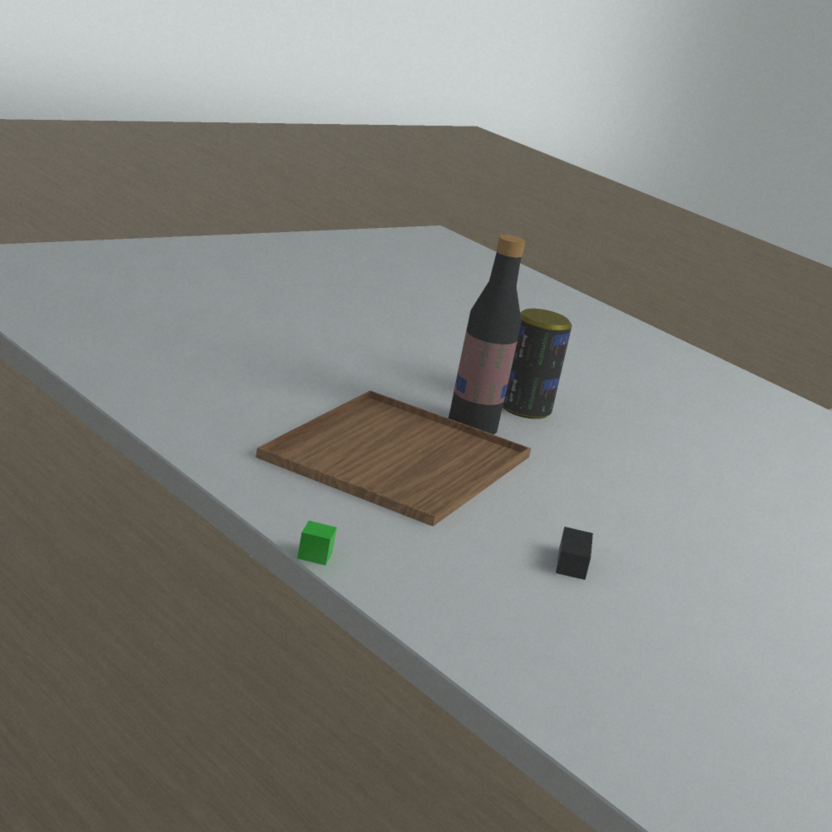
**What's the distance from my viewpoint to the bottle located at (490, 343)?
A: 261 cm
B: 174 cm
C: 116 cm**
B

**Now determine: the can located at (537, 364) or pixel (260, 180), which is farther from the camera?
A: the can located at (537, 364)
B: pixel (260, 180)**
B

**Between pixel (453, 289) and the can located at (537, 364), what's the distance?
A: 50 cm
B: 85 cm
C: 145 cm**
A

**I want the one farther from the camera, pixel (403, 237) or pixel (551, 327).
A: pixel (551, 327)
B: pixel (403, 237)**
B

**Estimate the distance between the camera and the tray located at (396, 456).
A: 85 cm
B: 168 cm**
B

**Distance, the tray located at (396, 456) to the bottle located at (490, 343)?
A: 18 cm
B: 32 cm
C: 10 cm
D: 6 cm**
A

